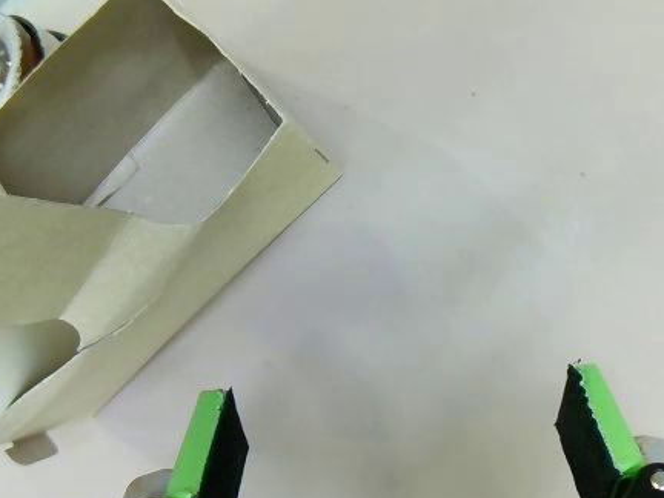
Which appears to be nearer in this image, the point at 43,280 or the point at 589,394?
the point at 589,394

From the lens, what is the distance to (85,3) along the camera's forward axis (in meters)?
0.284

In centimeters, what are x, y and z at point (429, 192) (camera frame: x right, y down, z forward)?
(4.2, -2.4, 23.6)

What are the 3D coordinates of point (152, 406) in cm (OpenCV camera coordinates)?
(-8.9, 7.7, 25.8)

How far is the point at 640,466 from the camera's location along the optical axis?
0.091m

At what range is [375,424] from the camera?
23.4cm

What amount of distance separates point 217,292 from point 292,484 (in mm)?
95

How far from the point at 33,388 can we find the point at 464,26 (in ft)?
0.772

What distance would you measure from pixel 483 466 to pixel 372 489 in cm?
5.0

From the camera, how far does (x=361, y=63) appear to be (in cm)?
24.7

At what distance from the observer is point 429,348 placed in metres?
0.232

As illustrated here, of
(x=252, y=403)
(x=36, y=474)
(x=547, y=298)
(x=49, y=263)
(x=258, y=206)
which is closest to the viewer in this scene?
(x=49, y=263)

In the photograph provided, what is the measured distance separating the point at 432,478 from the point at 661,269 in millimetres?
136

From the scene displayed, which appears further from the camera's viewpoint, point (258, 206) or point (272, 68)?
point (272, 68)

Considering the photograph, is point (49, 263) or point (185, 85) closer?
point (49, 263)

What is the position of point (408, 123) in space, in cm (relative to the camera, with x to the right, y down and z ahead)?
(3.3, -5.5, 24.0)

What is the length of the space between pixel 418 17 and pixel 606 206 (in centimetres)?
12.1

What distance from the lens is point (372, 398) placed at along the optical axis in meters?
0.236

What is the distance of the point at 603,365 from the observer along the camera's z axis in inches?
8.49

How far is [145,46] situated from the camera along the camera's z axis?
20.3 cm

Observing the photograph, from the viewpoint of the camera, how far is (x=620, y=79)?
0.221m

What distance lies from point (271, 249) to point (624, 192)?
0.522 feet

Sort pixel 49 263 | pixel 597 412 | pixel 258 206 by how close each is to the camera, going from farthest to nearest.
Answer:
1. pixel 258 206
2. pixel 49 263
3. pixel 597 412
